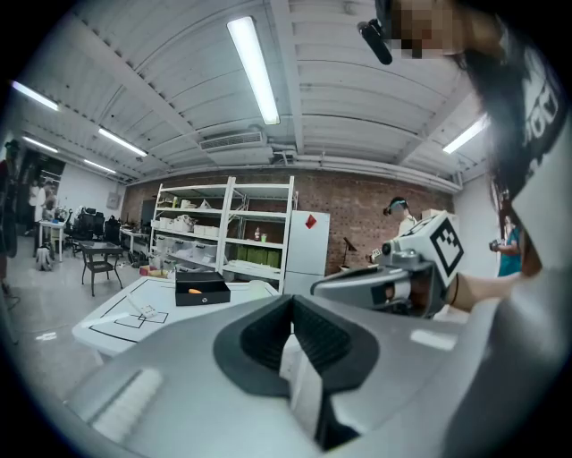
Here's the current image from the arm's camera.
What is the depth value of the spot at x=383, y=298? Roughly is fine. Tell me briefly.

12cm or so.

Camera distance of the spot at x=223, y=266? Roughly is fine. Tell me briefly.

194cm.

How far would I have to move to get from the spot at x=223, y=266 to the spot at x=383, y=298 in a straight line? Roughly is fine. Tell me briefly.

~219cm

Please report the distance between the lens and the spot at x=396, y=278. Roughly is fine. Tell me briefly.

The depth is 12cm.

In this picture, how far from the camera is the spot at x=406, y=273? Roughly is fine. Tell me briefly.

Close to 12cm.

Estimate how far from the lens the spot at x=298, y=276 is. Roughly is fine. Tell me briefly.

181cm or so.

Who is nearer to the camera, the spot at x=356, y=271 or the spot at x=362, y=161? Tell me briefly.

Pretty sure it's the spot at x=356, y=271.

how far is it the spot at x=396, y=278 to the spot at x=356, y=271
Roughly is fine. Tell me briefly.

Roughly 7cm in a straight line.

